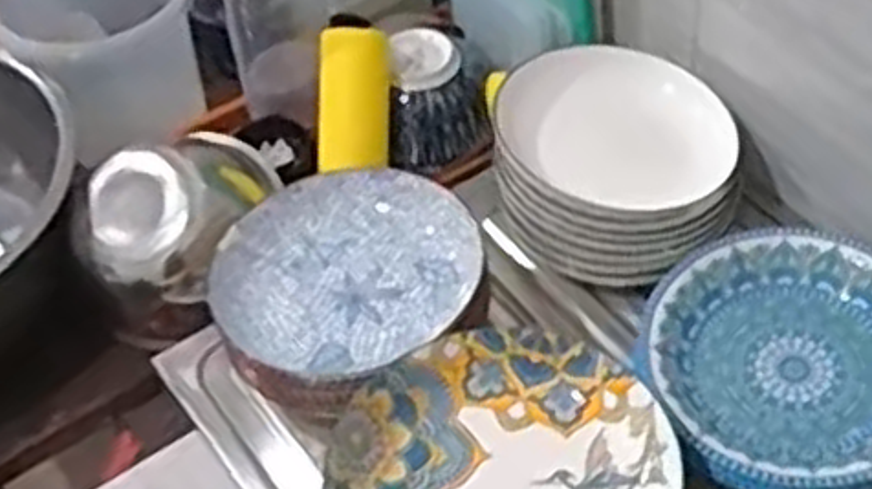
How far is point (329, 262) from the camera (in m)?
0.906
